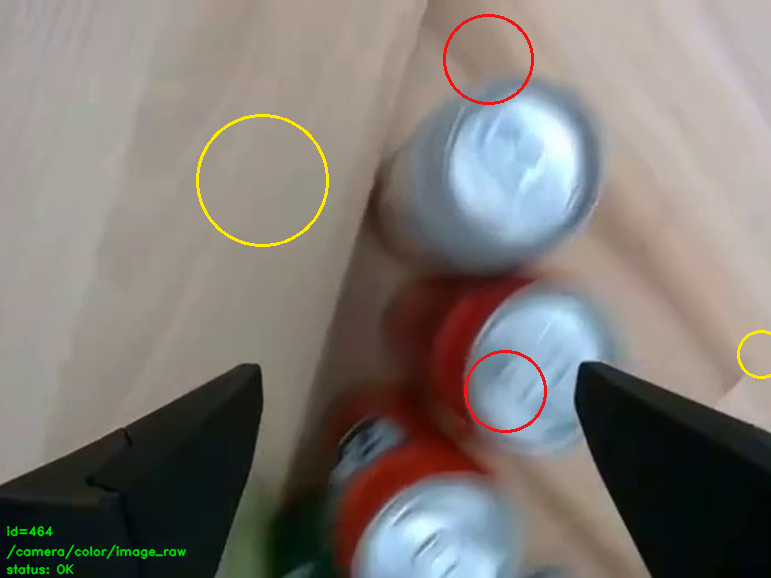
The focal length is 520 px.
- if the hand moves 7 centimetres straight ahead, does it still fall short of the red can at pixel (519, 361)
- Nope.
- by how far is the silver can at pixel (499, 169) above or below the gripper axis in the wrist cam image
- Moving 3.4 centimetres up aligns it.
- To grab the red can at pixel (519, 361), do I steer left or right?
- Hmm, right.
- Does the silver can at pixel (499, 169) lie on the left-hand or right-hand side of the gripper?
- Right for the silver can at pixel (499, 169).
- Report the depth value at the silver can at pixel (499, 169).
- It's 16.5 centimetres away.
